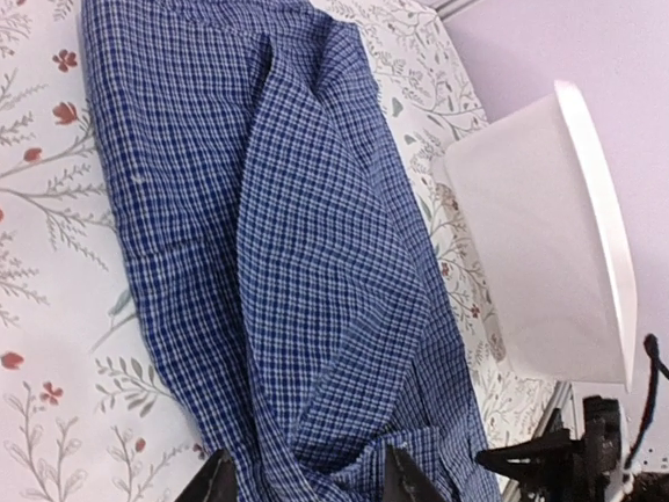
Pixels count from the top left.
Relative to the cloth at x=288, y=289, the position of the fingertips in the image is lower.
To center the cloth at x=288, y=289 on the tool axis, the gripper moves 1.4 cm to the left and 2.5 cm down.
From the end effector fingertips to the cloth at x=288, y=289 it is 14.5 cm.
